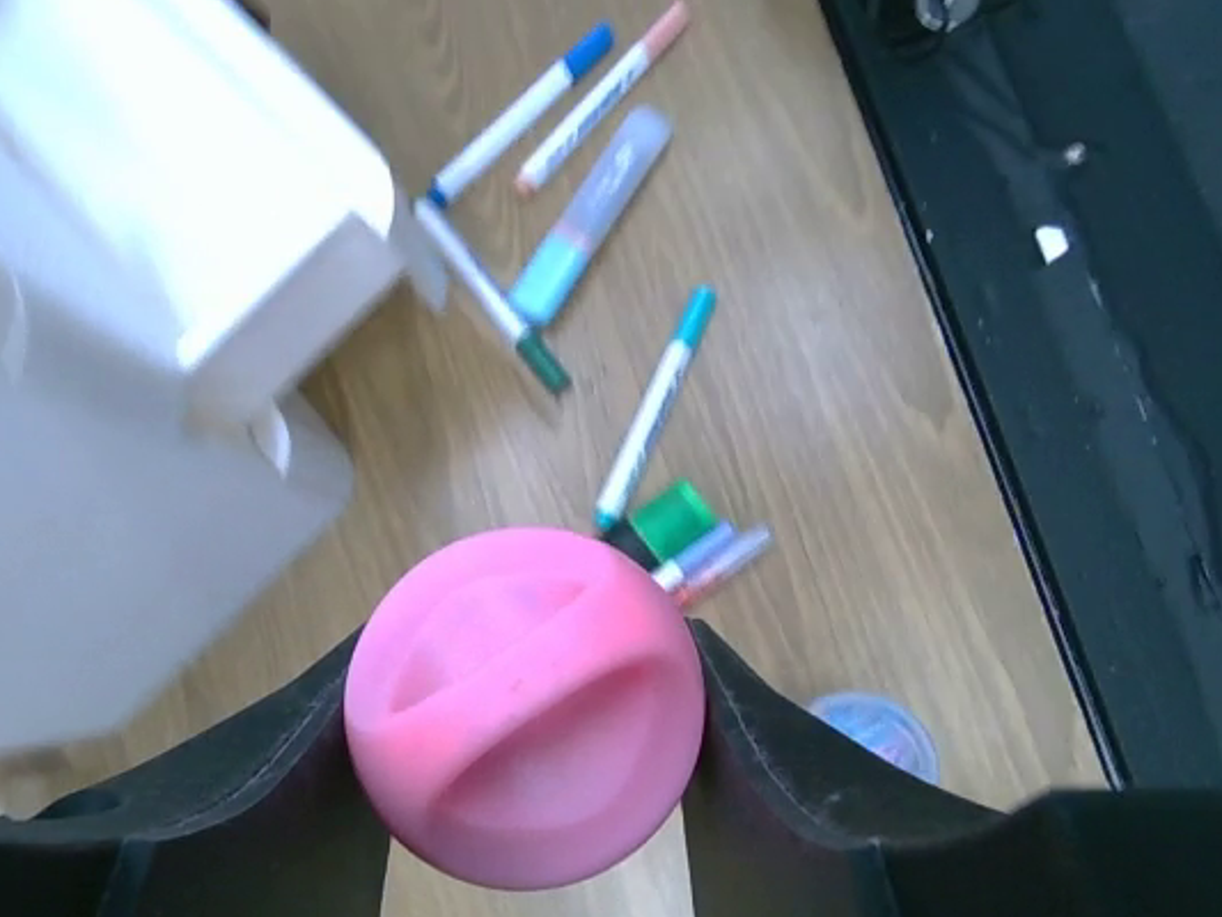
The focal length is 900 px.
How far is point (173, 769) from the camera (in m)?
0.085
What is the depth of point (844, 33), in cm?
44.2
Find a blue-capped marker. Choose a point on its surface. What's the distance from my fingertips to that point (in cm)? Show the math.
Where the fingertips would meet: pixel (540, 638), depth ~ 14.9 cm
Blue-capped marker: pixel (473, 159), depth ~ 44.6 cm
Forward = object depth - fingertip depth = 44.6 - 14.9 = 29.7 cm
Right of the fingertips ~ -4.6 cm
Down from the fingertips ~ -20.1 cm
Distance = sqrt(forward**2 + right**2 + down**2) = sqrt(29.7**2 + (-4.6)**2 + (-20.1)**2) = 36.2 cm
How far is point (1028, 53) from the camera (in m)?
0.428
